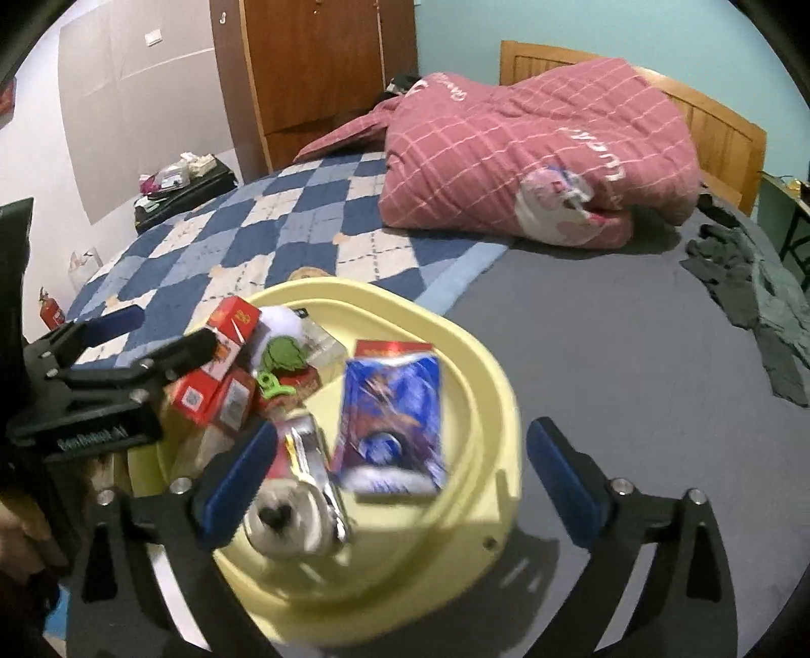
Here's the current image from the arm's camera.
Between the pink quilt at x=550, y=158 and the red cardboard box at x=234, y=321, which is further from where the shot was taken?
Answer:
The pink quilt.
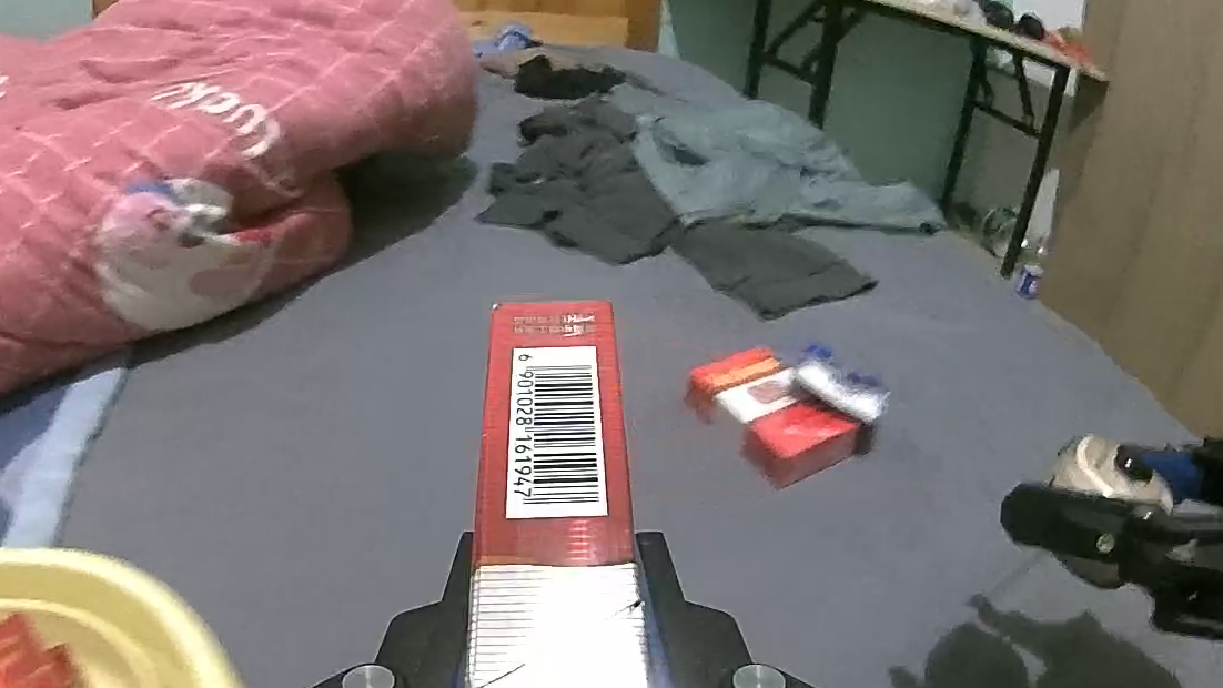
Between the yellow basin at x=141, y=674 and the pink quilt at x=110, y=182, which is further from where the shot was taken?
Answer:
The pink quilt.
